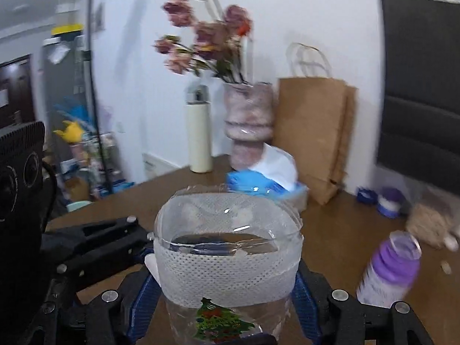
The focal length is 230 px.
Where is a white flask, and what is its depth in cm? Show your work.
Location: (199, 132)
Edges: (186, 128), (211, 128)
Span in the image = 211 - 186 = 25 px
Actual span ≈ 6.4 cm
Distance = focal length × actual span / span in the image = 230 × 6.4 / 25 = 58.9 cm
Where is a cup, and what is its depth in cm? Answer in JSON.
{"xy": [230, 265], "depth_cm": 7.7}
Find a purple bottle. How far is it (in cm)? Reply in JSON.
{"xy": [391, 273], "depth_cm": 18.2}
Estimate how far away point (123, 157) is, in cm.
159.8
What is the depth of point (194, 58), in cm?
51.0
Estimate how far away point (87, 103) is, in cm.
189.1
